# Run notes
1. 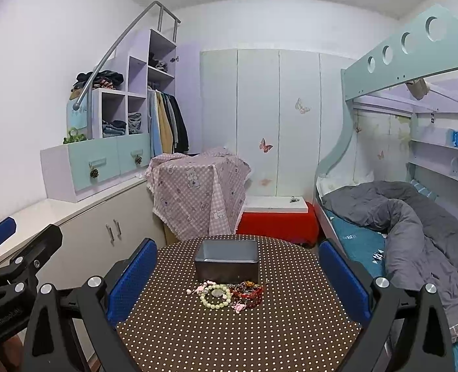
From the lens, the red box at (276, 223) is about 162.9 cm away.
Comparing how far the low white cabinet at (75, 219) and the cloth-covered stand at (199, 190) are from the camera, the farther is the cloth-covered stand.
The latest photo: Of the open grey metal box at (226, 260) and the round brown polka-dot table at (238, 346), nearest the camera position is the round brown polka-dot table.
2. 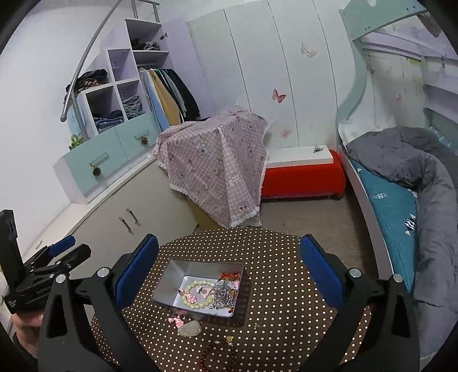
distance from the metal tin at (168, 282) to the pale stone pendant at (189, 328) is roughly 9.5 cm
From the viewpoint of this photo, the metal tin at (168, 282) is 27.7 cm away.
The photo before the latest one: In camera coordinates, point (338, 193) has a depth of 147.9 cm.
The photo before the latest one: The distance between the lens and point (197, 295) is 39.2 cm.
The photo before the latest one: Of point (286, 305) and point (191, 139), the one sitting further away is point (191, 139).
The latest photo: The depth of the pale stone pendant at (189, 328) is 22.0 cm.
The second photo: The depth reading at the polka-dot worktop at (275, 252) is 32.5 cm.
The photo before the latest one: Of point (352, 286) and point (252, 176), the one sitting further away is point (252, 176).
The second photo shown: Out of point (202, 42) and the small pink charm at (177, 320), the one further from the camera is point (202, 42).
